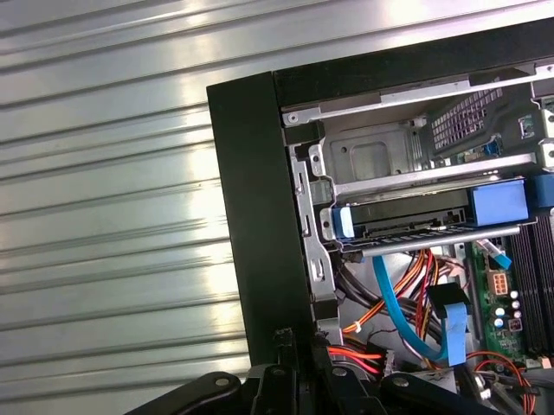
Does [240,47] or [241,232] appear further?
[240,47]

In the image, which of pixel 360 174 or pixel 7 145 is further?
pixel 7 145

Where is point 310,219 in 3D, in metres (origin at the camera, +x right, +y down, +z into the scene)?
(0.018, 0.004, 0.180)

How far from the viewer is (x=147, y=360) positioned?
14.50 inches

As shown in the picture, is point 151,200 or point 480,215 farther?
point 151,200

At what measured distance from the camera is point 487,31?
167mm

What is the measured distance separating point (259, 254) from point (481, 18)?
1.131 feet

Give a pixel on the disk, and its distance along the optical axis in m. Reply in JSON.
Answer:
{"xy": [407, 218], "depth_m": 0.190}

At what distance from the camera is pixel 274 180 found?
0.177 m

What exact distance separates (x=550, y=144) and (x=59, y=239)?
1.444 feet

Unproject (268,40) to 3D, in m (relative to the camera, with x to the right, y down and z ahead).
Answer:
(-0.008, -0.180, 0.357)

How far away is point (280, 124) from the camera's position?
6.99 inches

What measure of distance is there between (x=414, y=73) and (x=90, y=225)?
35.2cm

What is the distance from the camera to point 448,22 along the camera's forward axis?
342 mm

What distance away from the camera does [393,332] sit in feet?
1.091

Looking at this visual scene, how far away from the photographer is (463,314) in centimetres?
14.0

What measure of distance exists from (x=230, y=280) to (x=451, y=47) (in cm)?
28.1

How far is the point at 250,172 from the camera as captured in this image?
178 mm
